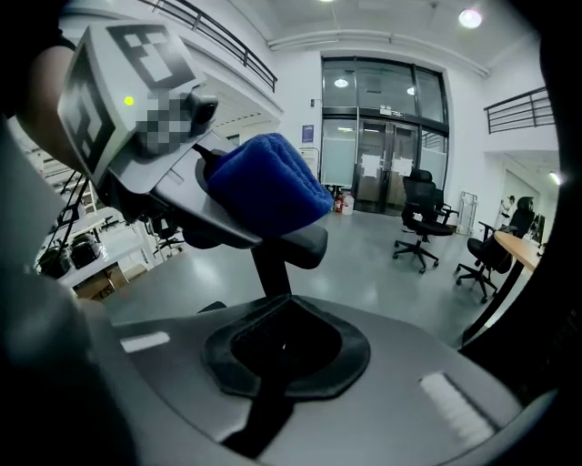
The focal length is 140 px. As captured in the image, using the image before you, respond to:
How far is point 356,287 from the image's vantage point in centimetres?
115.4

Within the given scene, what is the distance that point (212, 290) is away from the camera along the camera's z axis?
1065mm

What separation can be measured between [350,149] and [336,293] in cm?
351.8

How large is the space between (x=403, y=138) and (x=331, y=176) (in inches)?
86.68

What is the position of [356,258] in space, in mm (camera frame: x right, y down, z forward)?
(814, 375, 1587)

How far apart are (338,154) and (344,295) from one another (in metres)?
3.466

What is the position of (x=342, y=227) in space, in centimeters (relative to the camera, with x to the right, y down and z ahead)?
(95.8, 0.3, 248.5)

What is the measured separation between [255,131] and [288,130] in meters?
1.081

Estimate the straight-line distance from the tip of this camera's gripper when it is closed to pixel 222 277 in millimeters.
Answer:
1399

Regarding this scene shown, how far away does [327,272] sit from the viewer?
4.453 feet

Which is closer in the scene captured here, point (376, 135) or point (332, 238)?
point (332, 238)

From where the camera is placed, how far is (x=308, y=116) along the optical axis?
2895mm

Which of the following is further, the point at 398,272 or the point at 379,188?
the point at 379,188

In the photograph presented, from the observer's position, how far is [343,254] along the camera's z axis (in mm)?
1673

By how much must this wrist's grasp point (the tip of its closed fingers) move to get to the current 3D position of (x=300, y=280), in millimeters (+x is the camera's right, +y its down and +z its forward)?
(95, 450, 1144)

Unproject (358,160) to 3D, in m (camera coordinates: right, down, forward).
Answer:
(1.766, -1.760, 3.179)

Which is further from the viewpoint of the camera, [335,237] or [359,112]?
[359,112]

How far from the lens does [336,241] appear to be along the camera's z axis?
198.9cm

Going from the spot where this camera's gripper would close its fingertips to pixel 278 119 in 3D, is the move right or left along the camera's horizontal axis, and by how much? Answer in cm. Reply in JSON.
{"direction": "left", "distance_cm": 32.1}

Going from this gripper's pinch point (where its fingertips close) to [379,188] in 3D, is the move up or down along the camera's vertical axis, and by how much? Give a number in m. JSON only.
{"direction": "up", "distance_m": 1.097}

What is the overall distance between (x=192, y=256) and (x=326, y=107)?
4.354 meters

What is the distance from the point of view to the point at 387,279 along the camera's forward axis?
46.82 inches

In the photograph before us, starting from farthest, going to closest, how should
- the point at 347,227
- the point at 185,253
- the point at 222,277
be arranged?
the point at 347,227
the point at 185,253
the point at 222,277

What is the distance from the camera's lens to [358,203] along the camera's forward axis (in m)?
3.577

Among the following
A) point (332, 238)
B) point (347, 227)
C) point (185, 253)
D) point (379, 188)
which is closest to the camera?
point (185, 253)

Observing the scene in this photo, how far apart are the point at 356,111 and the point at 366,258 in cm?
357.8

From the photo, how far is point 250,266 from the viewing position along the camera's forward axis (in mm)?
1445
